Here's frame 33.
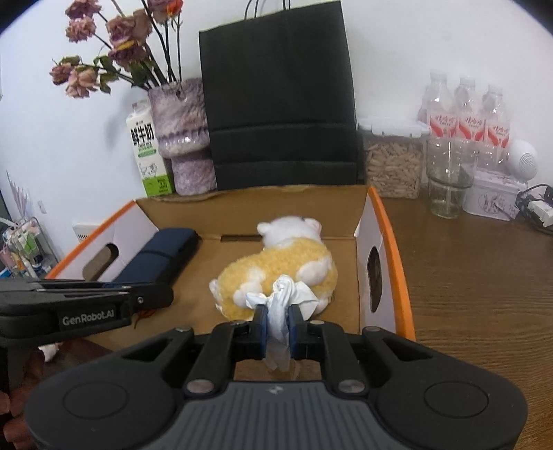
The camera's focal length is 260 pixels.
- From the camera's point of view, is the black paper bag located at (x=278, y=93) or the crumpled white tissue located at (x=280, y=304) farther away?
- Of the crumpled white tissue located at (x=280, y=304) and the black paper bag located at (x=278, y=93), the camera is farther from the black paper bag.
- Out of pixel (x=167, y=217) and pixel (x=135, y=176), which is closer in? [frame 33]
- Of pixel (x=167, y=217) and pixel (x=135, y=176), the camera is closer to pixel (x=167, y=217).
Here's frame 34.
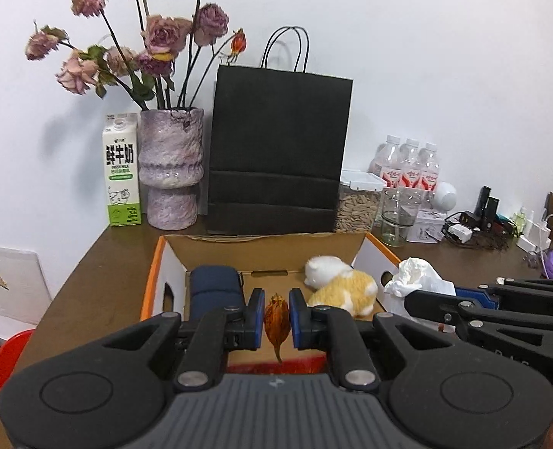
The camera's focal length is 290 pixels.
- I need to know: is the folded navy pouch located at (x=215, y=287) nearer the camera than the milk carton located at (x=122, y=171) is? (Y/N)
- Y.
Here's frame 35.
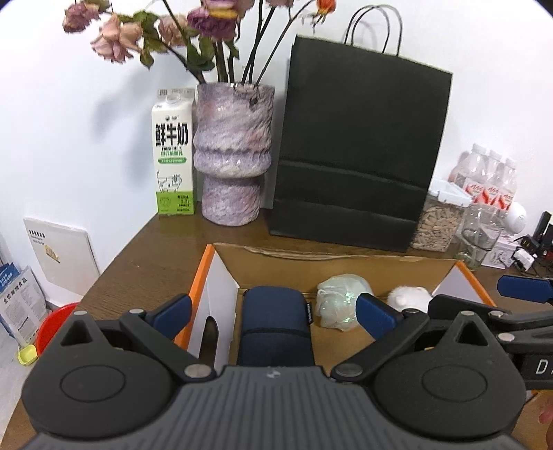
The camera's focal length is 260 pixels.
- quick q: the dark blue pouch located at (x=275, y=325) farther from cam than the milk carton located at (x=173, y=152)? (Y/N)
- N.
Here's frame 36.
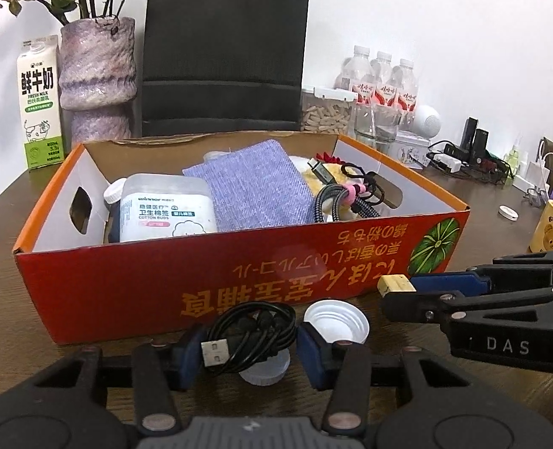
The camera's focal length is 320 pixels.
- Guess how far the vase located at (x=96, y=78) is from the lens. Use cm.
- In camera coordinates, the vase located at (x=96, y=78) has a depth of 38.3 centimeters.
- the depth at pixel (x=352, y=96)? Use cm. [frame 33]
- From where the picture was taken, pixel (x=352, y=96) is about 30.9 centimeters away.
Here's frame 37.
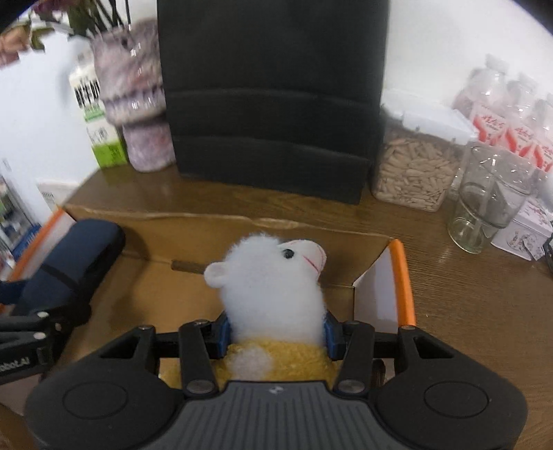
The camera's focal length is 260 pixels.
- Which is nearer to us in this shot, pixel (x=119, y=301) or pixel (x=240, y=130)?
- Between pixel (x=119, y=301) and pixel (x=240, y=130), the lens is nearest to pixel (x=119, y=301).
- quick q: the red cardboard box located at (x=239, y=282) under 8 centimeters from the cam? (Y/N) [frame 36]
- N.
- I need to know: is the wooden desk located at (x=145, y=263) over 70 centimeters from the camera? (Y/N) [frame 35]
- N.
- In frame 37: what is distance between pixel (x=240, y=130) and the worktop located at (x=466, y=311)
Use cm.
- The vector from pixel (x=240, y=130) to the worktop located at (x=466, y=311) has a length of 31.6 centimeters.
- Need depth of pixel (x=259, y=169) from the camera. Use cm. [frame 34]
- Pixel (x=259, y=169) has a depth from the camera of 53.3 centimeters.
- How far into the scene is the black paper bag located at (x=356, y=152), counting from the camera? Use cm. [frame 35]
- The distance between the lens and the black paper bag located at (x=356, y=152) is 36.9 centimeters.
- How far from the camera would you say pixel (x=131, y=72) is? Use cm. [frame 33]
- From the lens, pixel (x=131, y=72) is about 35.7 centimeters away.
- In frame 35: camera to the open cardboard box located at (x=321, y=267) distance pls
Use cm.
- From where the picture was taken, the open cardboard box located at (x=321, y=267) is about 29.3 centimeters away.
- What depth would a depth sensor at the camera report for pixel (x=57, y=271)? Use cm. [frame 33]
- The camera sees pixel (x=57, y=271) at a depth of 20.8 centimeters.
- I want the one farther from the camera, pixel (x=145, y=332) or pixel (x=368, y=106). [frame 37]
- Of pixel (x=145, y=332) and pixel (x=368, y=106), the one farther from the camera is pixel (x=368, y=106).
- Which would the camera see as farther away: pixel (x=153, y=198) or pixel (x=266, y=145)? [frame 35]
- Comparing pixel (x=266, y=145) and pixel (x=153, y=198), the more distant object is pixel (x=153, y=198).
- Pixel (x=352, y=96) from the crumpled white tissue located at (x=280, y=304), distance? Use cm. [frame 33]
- Taking depth into account, pixel (x=352, y=96) and the crumpled white tissue located at (x=280, y=304) are 32.0 centimeters apart.
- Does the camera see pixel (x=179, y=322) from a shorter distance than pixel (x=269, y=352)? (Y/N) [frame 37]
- N.
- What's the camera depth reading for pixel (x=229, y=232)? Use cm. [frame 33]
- Pixel (x=229, y=232) sits 33.8 centimeters from the camera.
